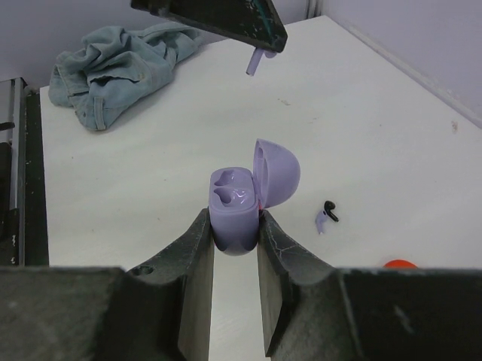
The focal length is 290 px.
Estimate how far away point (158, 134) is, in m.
0.511
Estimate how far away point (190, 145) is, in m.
0.494
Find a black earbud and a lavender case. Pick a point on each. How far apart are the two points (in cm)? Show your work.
Black earbud: pixel (330, 206), depth ~ 41.0 cm
Lavender case: pixel (239, 193), depth ~ 12.2 cm
Gap across the image ~ 12.9 cm
Depth gap = 41.0 - 12.2 = 28.8 cm
Straight-line distance = sqrt(gap across the image**2 + depth gap**2) = sqrt(12.9**2 + 28.8**2) = 31.6 cm
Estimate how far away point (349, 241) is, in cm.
38.3
